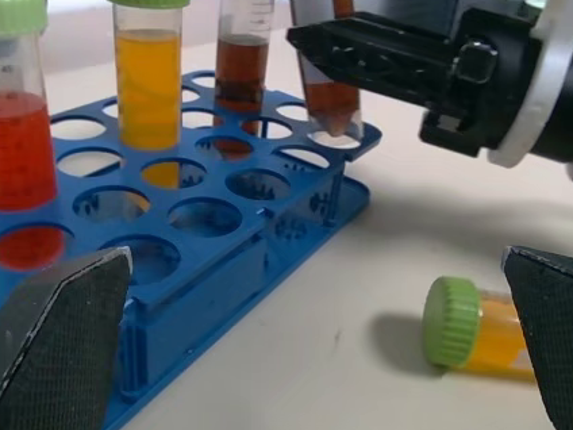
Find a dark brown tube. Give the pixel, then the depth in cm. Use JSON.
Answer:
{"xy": [318, 7], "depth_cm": 23.2}

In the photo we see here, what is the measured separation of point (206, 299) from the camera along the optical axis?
0.633ft

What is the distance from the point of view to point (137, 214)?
21.0 centimetres

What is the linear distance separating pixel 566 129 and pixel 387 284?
0.339 ft

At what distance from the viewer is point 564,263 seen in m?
0.087

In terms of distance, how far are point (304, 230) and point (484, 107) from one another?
102 millimetres

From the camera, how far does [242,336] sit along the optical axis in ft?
0.699

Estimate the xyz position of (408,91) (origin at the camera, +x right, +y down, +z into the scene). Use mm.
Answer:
(52, -52, 229)

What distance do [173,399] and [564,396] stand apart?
0.439 ft

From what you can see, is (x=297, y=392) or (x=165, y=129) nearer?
(x=297, y=392)

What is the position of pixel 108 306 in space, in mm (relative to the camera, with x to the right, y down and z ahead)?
(-29, 15, 87)

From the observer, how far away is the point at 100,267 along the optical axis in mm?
84

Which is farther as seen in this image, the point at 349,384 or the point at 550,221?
the point at 550,221

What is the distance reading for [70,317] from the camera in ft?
0.240

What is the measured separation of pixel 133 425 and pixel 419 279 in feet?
0.483

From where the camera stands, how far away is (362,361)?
0.209 meters

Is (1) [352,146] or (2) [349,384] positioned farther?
(1) [352,146]

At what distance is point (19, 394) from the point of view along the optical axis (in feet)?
0.194
